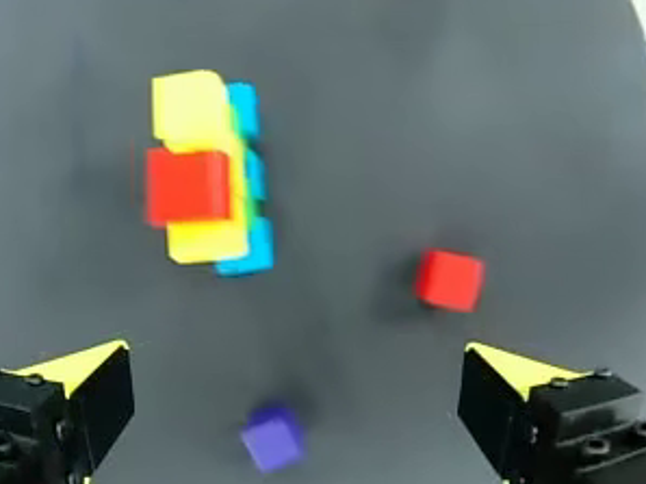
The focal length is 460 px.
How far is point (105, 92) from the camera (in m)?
0.314
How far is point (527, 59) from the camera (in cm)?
29.8
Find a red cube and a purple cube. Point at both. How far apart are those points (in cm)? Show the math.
Red cube: pixel (189, 183), depth ≈ 18.1 cm
Purple cube: pixel (269, 435), depth ≈ 25.3 cm
Difference in the image plane ≈ 15.8 cm
Depth difference = 25.3 − 18.1 = 7.2 cm
Total distance = √(difference in the image plane² + depth difference²) = √(15.8² + 7.2²) = 17.4 cm
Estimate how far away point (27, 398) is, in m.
0.066
